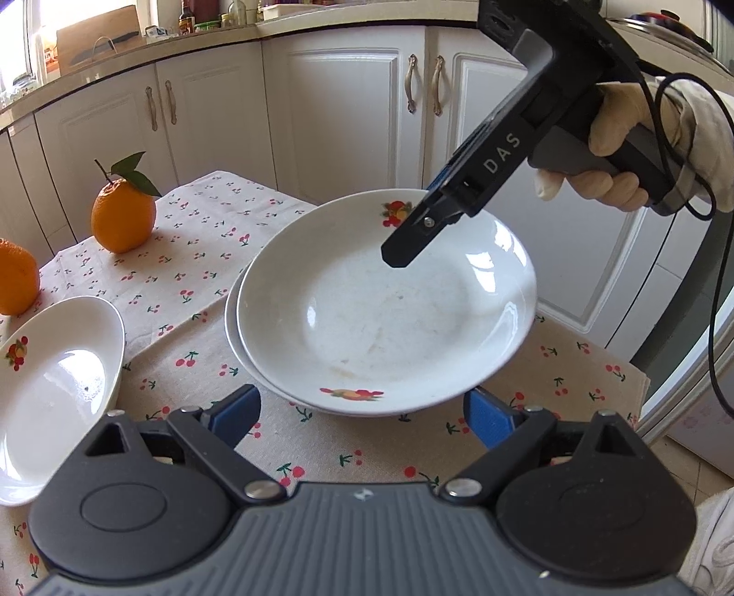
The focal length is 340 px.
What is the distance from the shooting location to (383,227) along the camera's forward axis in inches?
9.14

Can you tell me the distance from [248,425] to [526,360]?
0.176 m

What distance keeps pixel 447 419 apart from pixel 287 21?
1.024 m

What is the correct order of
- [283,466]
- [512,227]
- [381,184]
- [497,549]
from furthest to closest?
[381,184] → [512,227] → [283,466] → [497,549]

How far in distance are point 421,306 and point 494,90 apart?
0.608 metres

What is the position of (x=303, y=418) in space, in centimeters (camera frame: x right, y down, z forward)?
(-3.3, 6.1, 18.1)

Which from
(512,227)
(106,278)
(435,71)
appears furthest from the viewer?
(512,227)

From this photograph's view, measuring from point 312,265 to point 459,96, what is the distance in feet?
2.040

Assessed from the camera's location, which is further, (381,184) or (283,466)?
(381,184)

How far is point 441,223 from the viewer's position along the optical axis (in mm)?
158

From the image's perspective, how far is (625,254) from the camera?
0.543 meters

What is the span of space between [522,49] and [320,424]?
0.814 feet

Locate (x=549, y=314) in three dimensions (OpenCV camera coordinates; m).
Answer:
(0.462, 0.015, 0.759)

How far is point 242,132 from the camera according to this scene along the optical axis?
39.29 inches

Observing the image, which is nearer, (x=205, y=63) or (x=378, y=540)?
(x=378, y=540)

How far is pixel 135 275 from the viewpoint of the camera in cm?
28.3

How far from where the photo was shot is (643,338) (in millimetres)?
587

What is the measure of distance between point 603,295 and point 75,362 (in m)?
0.882

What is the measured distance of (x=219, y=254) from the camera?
0.992 ft

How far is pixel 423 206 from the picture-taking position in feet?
0.514

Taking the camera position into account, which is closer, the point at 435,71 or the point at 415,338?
the point at 415,338

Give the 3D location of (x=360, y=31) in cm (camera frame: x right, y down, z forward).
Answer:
(-0.6, -66.7, 62.3)

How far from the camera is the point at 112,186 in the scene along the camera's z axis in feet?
0.910
